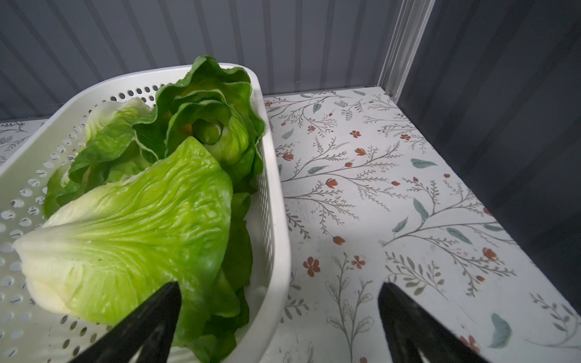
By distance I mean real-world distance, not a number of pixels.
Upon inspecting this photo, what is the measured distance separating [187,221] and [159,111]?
3.63 inches

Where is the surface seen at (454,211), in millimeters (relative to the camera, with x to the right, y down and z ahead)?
(194, 35, 228)

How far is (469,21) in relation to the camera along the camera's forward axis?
0.282m

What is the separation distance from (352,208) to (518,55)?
0.247m

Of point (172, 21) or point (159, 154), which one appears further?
point (172, 21)

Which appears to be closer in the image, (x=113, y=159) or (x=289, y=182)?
(x=113, y=159)

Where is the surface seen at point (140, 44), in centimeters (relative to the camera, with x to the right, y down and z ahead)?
(-25.1, -22.2, 36.2)

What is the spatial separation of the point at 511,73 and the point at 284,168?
287 millimetres

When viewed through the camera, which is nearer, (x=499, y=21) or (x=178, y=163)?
(x=178, y=163)

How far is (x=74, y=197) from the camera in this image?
0.587 feet

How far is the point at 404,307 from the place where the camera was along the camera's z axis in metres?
0.077

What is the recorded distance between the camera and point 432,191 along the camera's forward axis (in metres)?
0.247

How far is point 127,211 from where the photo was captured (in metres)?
0.136

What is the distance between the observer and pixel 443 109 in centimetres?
33.4

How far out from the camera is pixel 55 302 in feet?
0.443

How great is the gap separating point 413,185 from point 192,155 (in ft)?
0.831

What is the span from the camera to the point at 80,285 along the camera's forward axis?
129 millimetres

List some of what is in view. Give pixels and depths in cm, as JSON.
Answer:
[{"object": "white perforated basket", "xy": [276, 220], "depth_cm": 13.5}]
